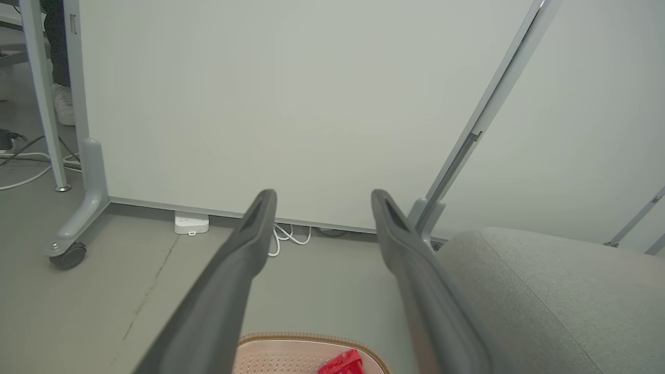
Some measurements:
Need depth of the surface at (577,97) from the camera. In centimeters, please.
around 75.3 centimeters
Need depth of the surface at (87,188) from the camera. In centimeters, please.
around 62.5 centimeters
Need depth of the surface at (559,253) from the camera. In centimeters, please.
around 53.4 centimeters
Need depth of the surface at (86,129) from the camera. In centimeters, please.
around 57.7 centimeters
